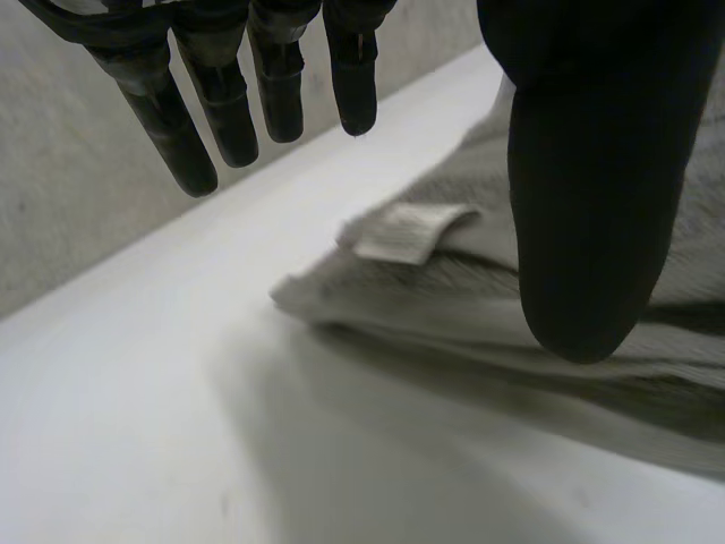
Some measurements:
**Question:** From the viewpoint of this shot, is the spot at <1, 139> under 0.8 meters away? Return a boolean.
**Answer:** true

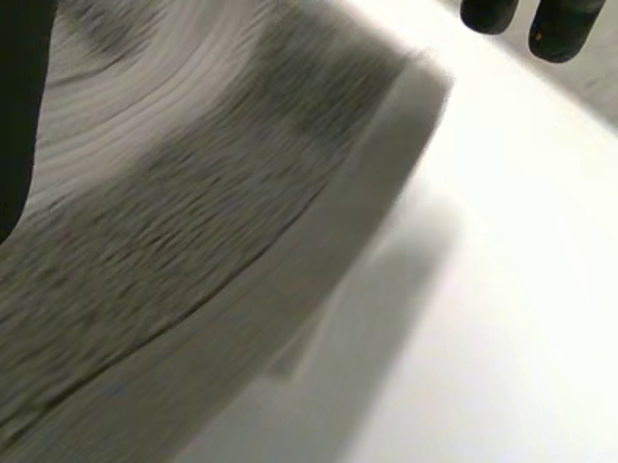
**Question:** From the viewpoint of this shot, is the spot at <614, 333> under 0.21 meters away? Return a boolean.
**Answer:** false

